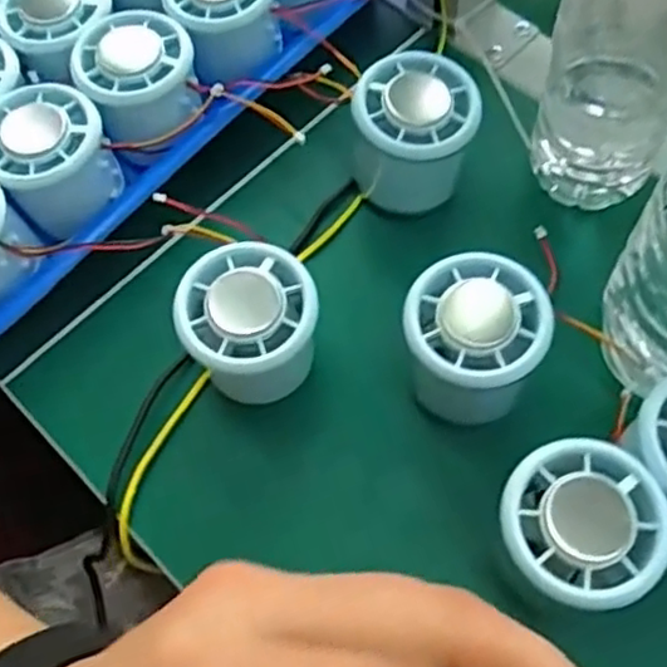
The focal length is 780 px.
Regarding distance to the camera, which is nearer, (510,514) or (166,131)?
(510,514)

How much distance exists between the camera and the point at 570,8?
320mm

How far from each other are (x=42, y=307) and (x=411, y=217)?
0.590 feet

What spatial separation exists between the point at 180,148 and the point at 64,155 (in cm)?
5.4

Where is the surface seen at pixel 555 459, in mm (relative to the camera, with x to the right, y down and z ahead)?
(79, 45, 277)

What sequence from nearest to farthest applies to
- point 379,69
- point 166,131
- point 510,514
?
point 510,514 < point 379,69 < point 166,131

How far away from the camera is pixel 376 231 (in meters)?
0.391

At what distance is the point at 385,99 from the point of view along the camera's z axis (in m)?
0.347

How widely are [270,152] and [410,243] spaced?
90mm

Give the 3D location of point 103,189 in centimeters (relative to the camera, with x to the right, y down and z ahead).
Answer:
(-11.0, -7.0, 38.0)

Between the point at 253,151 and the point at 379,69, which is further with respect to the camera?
the point at 253,151

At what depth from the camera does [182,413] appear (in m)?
0.358

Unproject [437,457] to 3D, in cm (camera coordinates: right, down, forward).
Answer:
(4.5, 5.4, 34.0)

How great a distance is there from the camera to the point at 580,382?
1.099 feet

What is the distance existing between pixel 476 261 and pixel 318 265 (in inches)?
3.86

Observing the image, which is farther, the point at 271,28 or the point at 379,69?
the point at 271,28

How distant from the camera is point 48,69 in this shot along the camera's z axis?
388mm

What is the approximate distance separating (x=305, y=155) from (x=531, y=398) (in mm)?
177

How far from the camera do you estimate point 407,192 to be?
0.387 meters

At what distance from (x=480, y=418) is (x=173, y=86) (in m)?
0.208

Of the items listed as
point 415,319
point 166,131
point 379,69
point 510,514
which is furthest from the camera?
point 166,131

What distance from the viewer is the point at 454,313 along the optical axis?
0.305m

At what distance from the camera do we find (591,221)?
0.381 m
